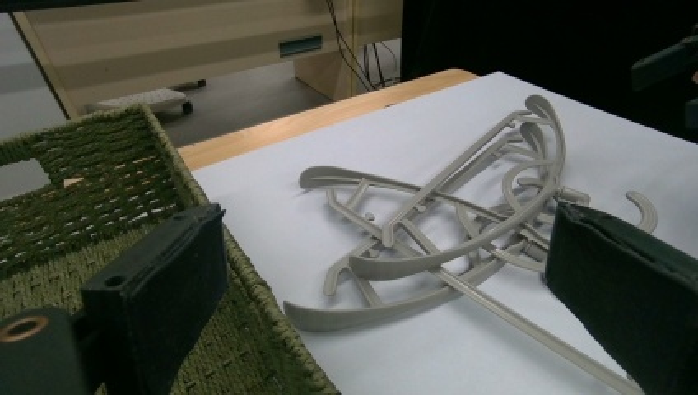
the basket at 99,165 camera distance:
303 mm
